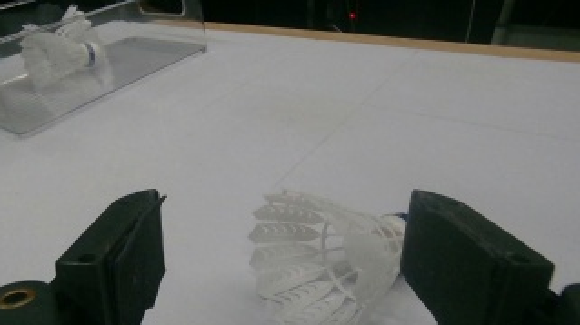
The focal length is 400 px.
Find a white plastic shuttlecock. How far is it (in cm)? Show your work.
Position in the image: (64, 51)
Edges: (25, 61), (95, 31)
Apparent size = sqrt((95 - 25)^2 + (61 - 31)^2) = 76 px
Physical size: about 6.7 cm
Depth = focal length * physical size / apparent size = 400 * 6.7 / 76 = 35.3 cm
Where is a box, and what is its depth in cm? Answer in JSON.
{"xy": [26, 57], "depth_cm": 31.0}
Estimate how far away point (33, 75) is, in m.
0.322
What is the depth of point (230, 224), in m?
0.221
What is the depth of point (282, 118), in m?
0.316
